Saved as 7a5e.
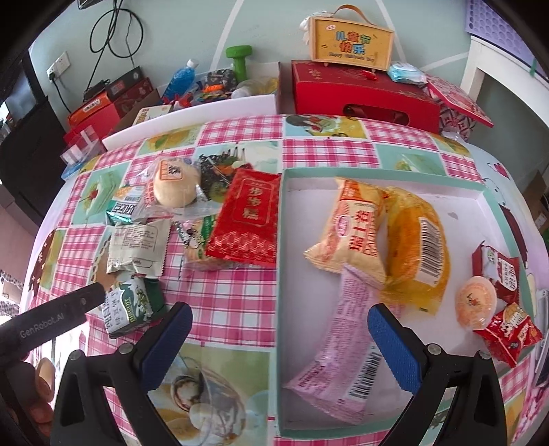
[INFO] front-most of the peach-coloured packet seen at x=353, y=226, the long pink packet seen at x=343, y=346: long pink packet
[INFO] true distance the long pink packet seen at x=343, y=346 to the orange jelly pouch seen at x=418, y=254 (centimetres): 7.9
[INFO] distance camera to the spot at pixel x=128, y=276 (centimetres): 18.8
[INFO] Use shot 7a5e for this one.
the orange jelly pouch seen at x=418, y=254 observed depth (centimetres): 12.1
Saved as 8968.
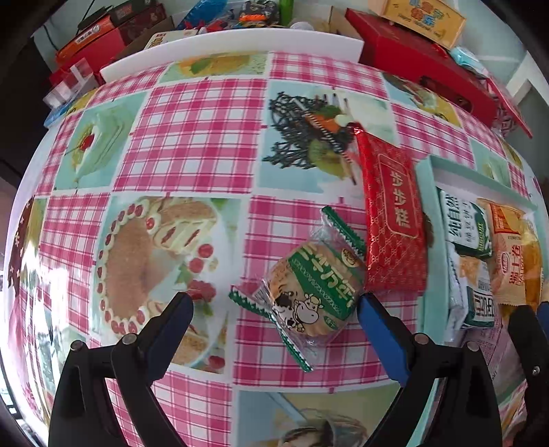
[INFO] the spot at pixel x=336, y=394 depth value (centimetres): 10.3
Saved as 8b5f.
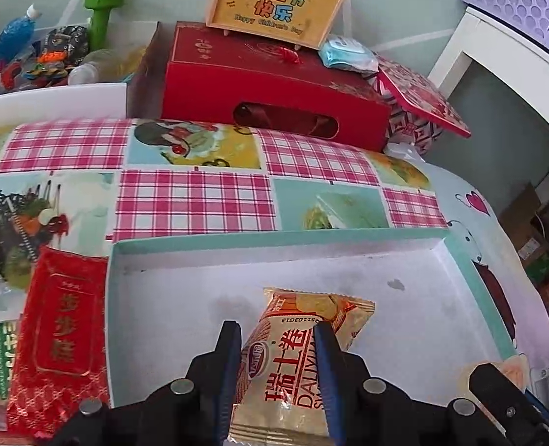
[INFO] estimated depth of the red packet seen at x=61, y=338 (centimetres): 11.8
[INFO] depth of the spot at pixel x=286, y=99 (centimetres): 37.4
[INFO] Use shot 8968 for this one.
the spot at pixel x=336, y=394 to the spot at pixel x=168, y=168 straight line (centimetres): 20.0
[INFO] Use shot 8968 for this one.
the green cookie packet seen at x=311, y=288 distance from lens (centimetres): 10.6
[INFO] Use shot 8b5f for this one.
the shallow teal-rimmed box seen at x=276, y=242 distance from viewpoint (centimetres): 19.9
